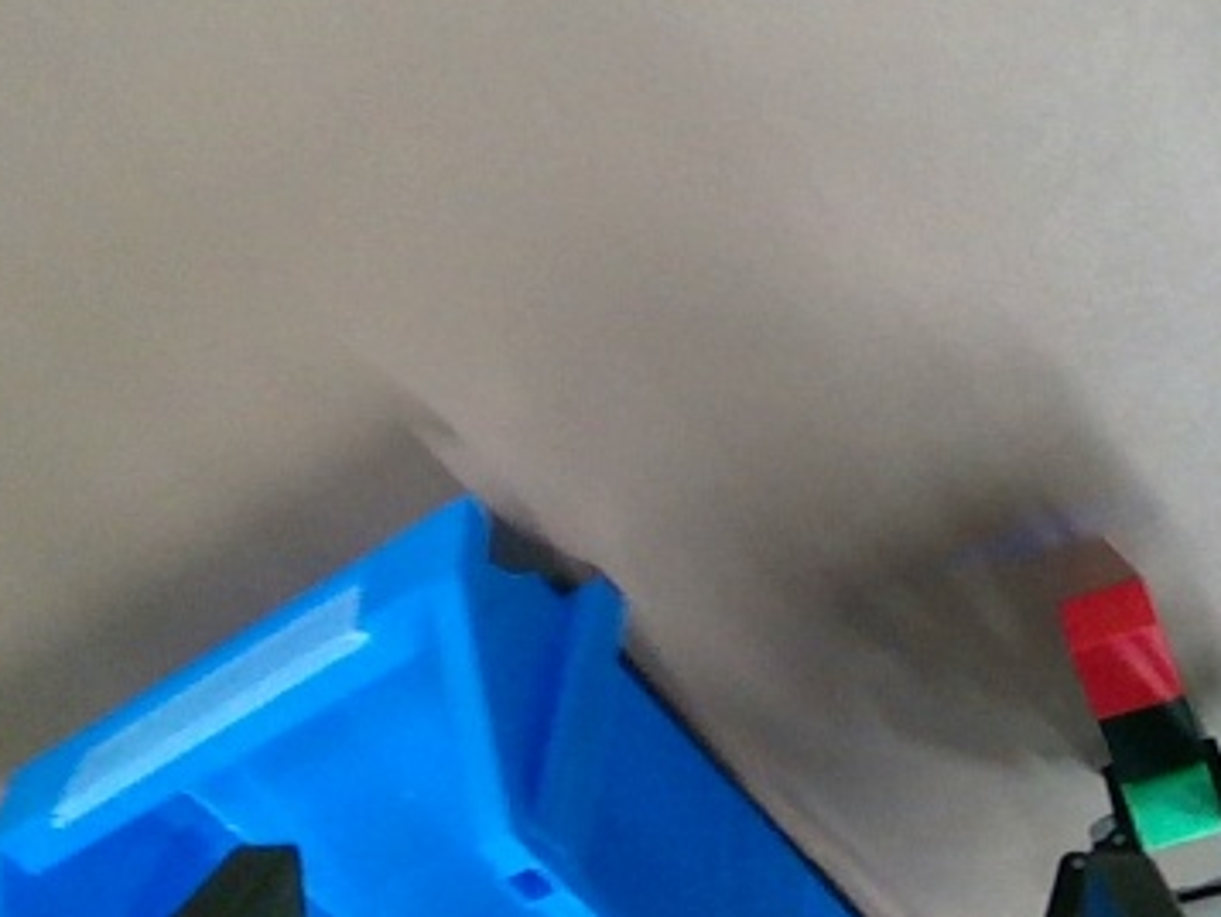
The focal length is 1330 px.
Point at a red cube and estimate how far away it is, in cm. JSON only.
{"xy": [1116, 641], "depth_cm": 46.8}
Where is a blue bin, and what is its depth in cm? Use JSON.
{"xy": [466, 641], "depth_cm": 39.9}
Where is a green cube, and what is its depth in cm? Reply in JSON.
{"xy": [1171, 802], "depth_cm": 46.1}
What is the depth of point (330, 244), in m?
0.459
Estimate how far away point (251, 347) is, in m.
0.480
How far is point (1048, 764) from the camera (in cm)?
54.3
